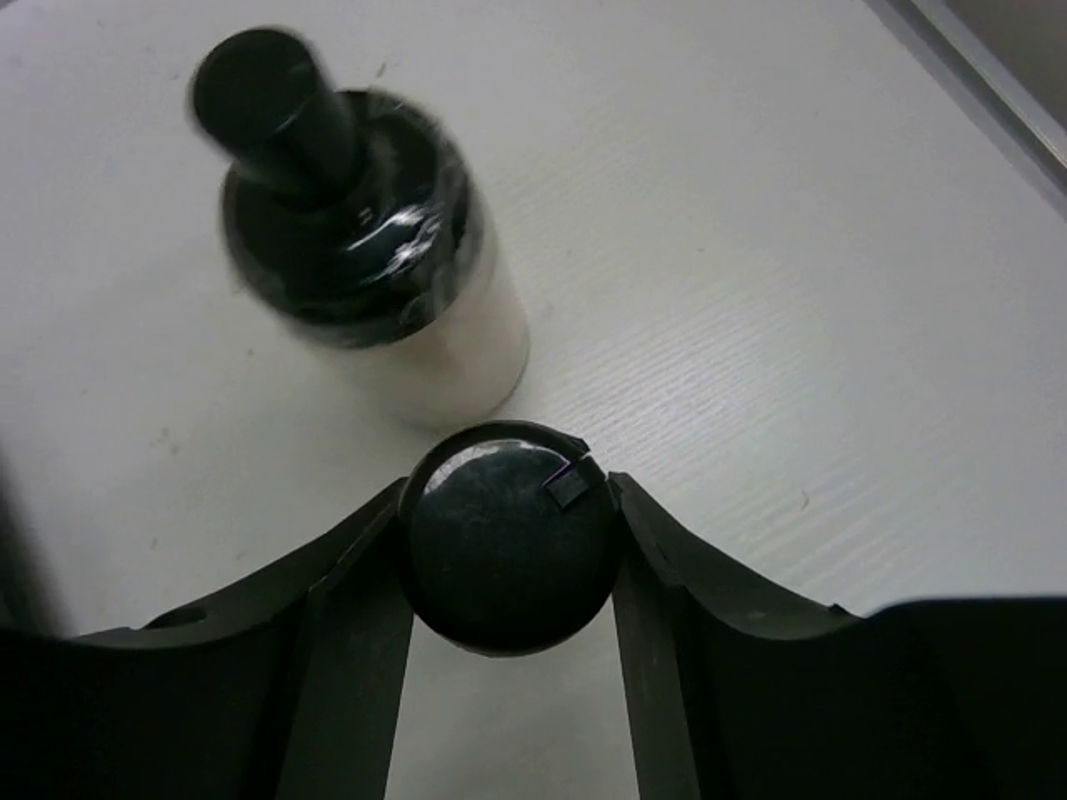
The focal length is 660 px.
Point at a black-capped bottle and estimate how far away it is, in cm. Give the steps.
Location: (509, 559)
Edge pixels: (508, 422), (514, 655)
Span in the image = sqrt((514 - 508)^2 + (655 - 422)^2) = 233 px
Actual span ≈ 4.1 cm
Depth = focal length * actual span / span in the image = 660 * 4.1 / 233 = 11.6 cm
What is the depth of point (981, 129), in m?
0.26
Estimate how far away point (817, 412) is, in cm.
23.3
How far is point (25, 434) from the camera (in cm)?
25.9
